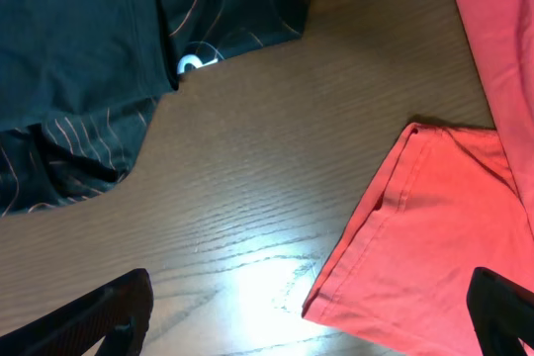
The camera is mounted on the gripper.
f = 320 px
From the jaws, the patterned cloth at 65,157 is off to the left as seen in the photo.
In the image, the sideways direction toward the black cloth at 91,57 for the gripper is left.
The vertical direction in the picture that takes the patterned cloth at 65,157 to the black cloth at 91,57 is up.
